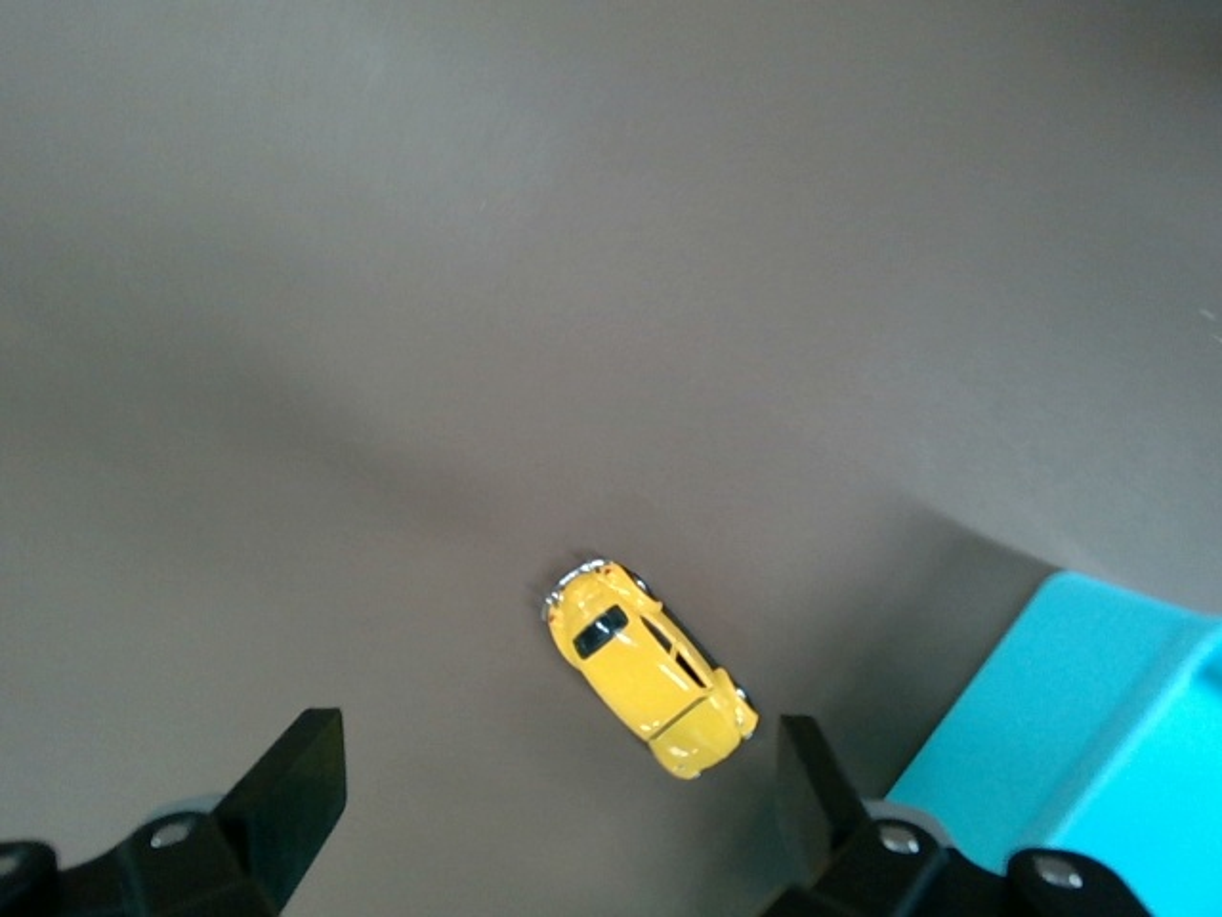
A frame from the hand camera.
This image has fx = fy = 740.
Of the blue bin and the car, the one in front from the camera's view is the blue bin.
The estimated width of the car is 45 mm.
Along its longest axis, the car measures 106 mm.
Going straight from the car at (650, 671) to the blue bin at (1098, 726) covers 159 mm.
